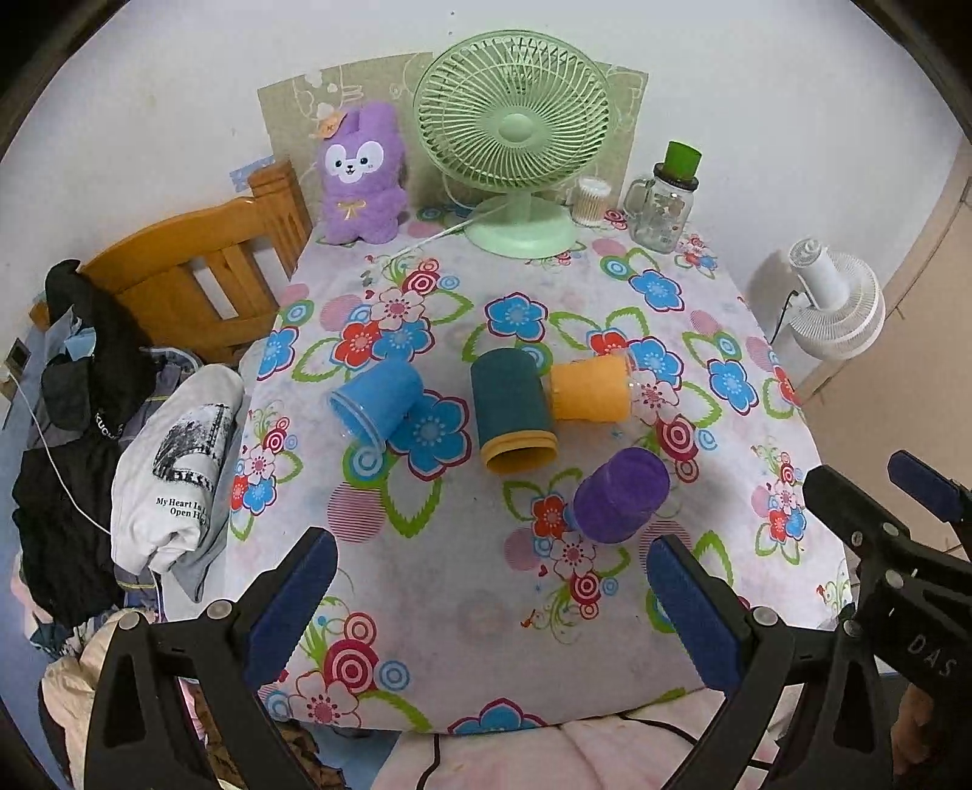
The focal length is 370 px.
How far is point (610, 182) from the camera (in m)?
0.546
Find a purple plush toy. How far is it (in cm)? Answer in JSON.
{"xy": [359, 163], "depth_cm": 41.0}
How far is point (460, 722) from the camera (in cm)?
23.6
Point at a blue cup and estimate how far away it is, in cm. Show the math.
Pixel: (372, 404)
Opposite edges: (350, 379), (404, 416)
Size in the image = sqrt((404 - 350)^2 + (416 - 379)^2) = 65 px
True size ≈ 5.9 cm
Distance from the camera = focal length * true size / size in the image = 370 * 5.9 / 65 = 33.6 cm
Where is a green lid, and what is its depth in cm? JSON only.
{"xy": [683, 157], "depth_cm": 37.9}
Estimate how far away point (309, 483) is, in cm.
33.6
